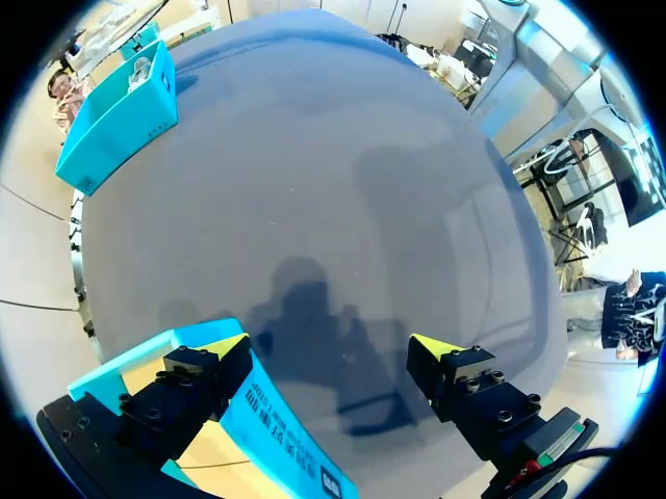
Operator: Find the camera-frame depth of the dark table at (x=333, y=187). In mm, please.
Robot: 310 mm
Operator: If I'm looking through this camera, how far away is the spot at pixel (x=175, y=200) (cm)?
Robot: 28.5 cm
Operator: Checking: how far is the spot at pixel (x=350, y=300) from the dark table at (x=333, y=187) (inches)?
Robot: 6.4 in
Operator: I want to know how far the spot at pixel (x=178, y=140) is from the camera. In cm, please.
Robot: 30.7 cm
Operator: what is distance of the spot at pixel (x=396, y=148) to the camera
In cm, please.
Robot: 33.8 cm
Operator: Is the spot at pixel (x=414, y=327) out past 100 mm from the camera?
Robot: yep
